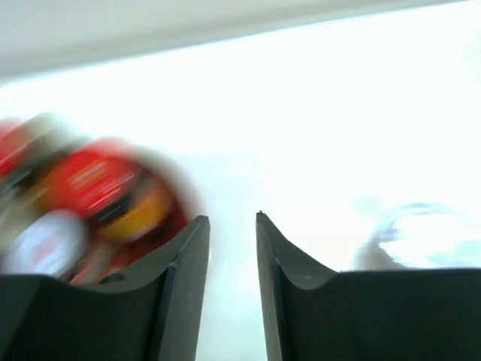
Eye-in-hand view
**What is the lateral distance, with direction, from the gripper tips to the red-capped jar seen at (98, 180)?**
Left 11.3 centimetres.

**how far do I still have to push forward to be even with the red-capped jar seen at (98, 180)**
7.7 centimetres.

